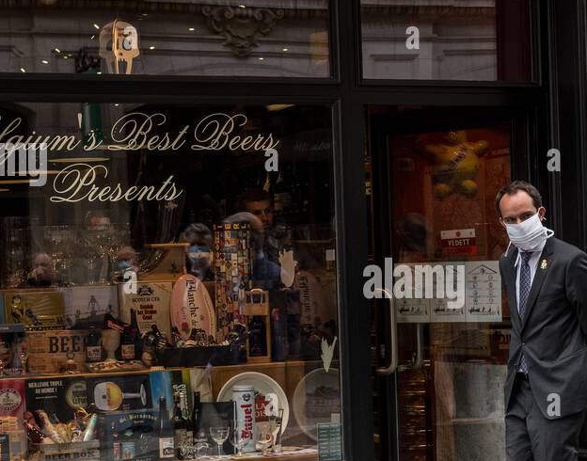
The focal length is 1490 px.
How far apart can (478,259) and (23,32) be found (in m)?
3.03

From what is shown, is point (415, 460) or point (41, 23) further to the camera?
point (415, 460)

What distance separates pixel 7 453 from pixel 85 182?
1.42m

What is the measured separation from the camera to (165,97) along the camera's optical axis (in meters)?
7.76

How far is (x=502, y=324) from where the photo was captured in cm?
885

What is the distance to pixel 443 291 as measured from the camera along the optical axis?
29.7 ft

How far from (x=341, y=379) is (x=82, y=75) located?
6.75ft

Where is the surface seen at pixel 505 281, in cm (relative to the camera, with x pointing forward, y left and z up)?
(750, -108, -26)

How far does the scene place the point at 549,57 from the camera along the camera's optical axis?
845 centimetres

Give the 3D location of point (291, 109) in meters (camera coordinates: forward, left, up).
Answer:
(7.98, 0.01, 0.64)

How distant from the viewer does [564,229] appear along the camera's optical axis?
8.34 m

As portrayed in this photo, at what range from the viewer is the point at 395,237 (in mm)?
9183

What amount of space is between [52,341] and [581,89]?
10.4 ft

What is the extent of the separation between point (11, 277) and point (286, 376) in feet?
5.10

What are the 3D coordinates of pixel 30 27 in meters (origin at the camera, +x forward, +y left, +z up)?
(7.55, 1.29, 1.00)

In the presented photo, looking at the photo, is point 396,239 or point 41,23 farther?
point 396,239

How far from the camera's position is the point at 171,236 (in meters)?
7.90

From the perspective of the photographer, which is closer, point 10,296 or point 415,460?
point 10,296

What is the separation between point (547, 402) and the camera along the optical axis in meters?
7.11

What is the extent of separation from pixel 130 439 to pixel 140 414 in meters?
0.15

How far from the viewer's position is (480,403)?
8997 millimetres
